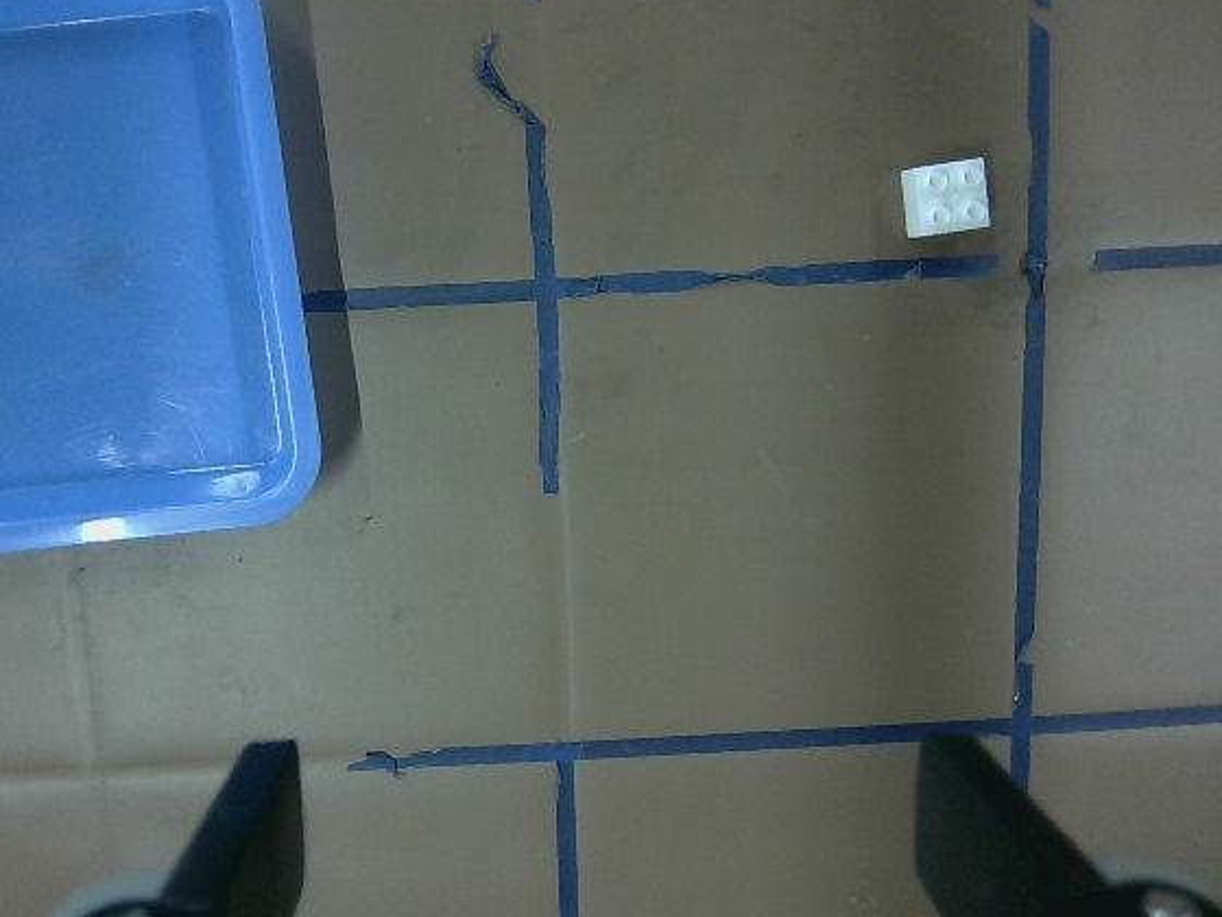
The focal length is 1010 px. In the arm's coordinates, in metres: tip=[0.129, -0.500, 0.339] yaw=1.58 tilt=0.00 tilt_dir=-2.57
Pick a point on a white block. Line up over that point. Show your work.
White block: at (943, 195)
Going straight down, the gripper lands at: (555, 446)
Offset right in the picture ≈ 0.180 m
Offset up in the picture ≈ 0.117 m
Picture right, in the arm's axes = (cos(yaw), sin(yaw)) = (cos(1.58), sin(1.58)) = (-0.009, 1.000)
Picture up, in the arm's axes = (-sin(yaw), cos(yaw)) = (-1.000, -0.009)
Move = offset right × picture right + offset up × picture up = 0.180 × (-0.009, 1.000) + 0.117 × (-1.000, -0.009) = (-0.119, 0.179) m
Target = tip + move = (0.129, -0.500) + (-0.119, 0.179) = (0.010, -0.321) m
Length of the move = √((-0.119)² + 0.179²) = 0.215 m
Already lined up (within 0.02 m)? 0.215 ≥ 0.02, so no
